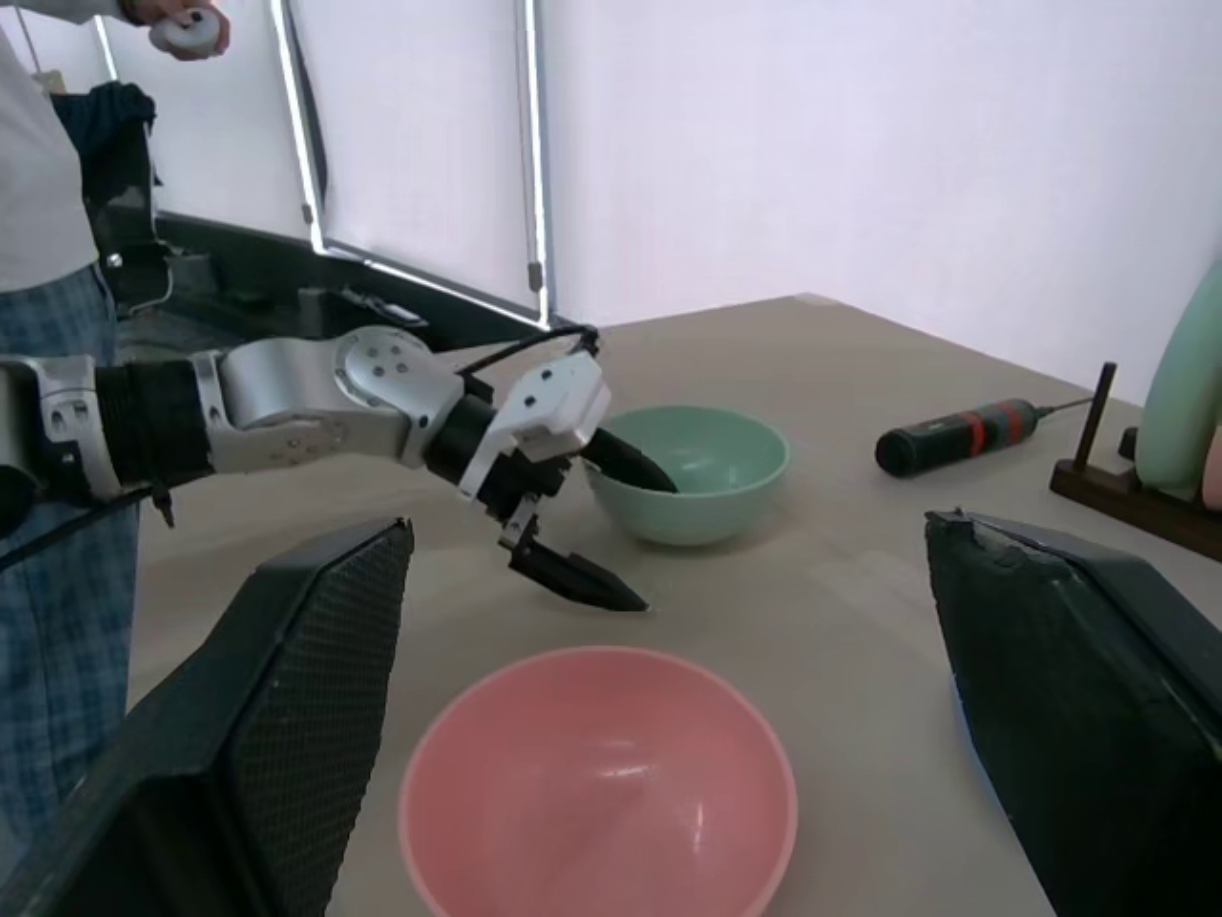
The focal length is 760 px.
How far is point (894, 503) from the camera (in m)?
0.502
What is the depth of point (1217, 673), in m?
0.060
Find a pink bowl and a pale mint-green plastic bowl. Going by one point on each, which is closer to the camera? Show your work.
Pink bowl: at (600, 782), depth ≈ 30.8 cm
Pale mint-green plastic bowl: at (728, 459), depth ≈ 52.7 cm
Compare the depths: 30.8 < 52.7
Answer: pink bowl
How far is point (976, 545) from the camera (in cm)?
8.8
